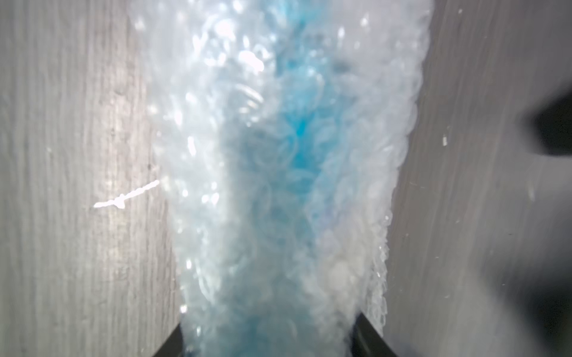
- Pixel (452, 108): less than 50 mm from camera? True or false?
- false
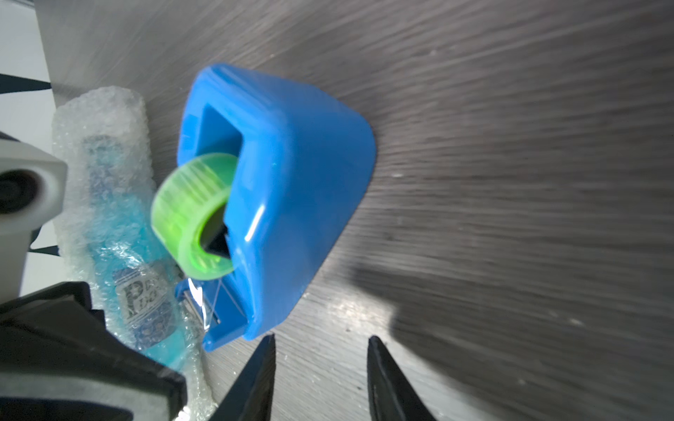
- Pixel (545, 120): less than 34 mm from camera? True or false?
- false
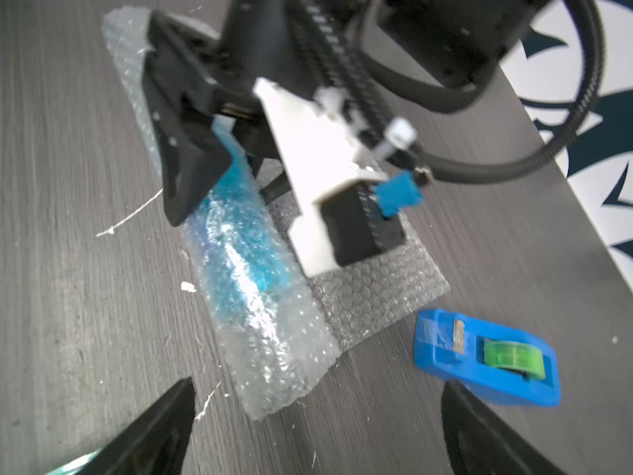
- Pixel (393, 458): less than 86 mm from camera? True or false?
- false
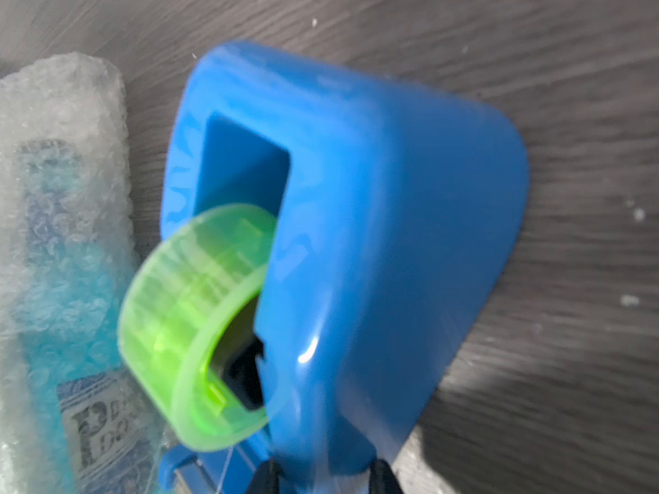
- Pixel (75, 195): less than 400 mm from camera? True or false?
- true
